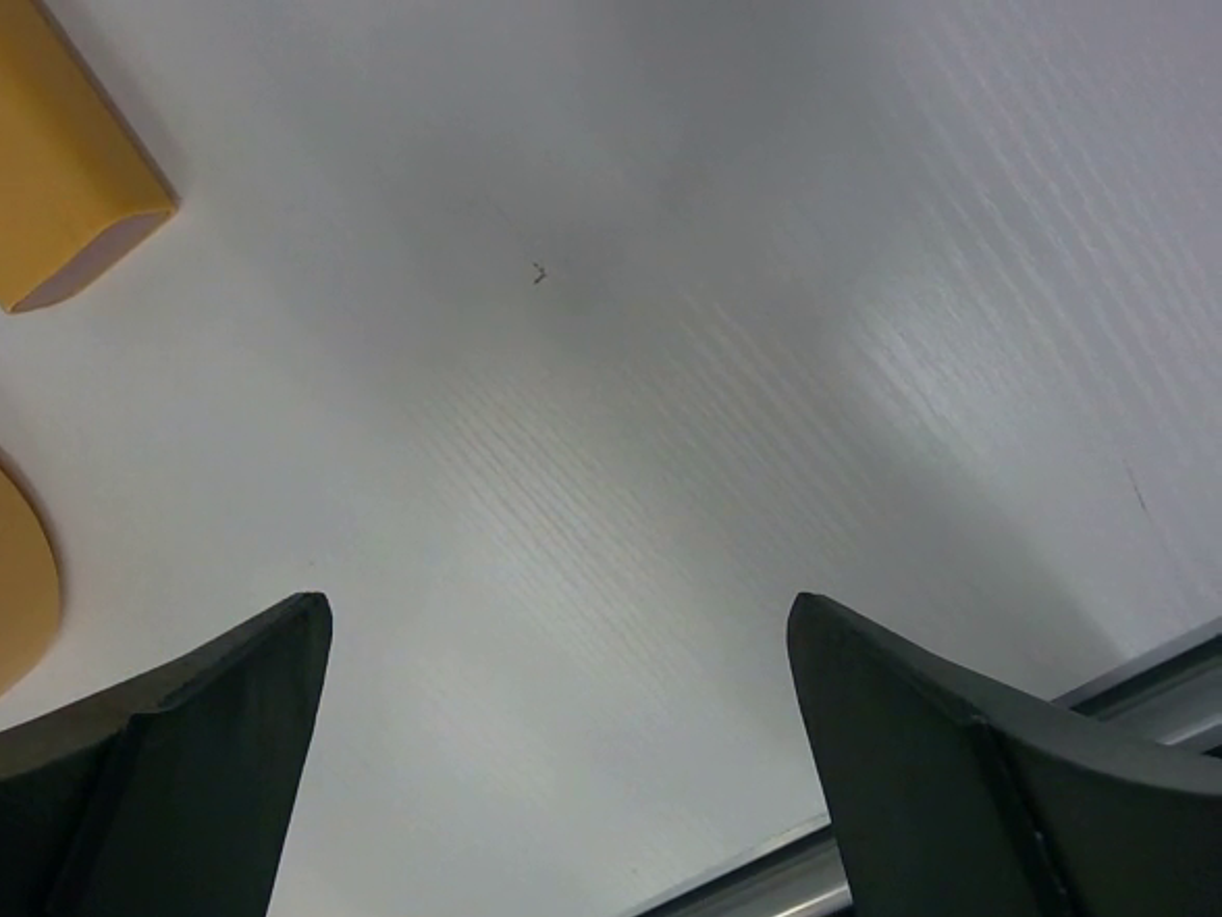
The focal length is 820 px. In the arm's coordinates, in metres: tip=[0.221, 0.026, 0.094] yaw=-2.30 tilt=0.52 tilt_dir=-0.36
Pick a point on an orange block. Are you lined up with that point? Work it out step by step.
Orange block: at (13, 154)
Where the gripper would land: (620, 463)
Offset right in the image ≈ -0.144 m
Offset up in the image ≈ 0.080 m
Image right, in the arm's axes = (cos(yaw), sin(yaw)) = (cos(-2.30), sin(-2.30)) = (-0.666, -0.746)
Image up, in the arm's axes = (-sin(yaw), cos(yaw)) = (0.746, -0.666)
Move = offset right · image right + offset up · image up = -0.144 · (-0.666, -0.746) + 0.080 · (0.746, -0.666) = (0.156, 0.054) m
New position = tip + move = (0.221, 0.026) + (0.156, 0.054) = (0.377, 0.080) m
Length of the move = √(0.156² + 0.054²) = 0.165 m
Lined up (within 0.02 m)? 0.165 ≥ 0.02, so no
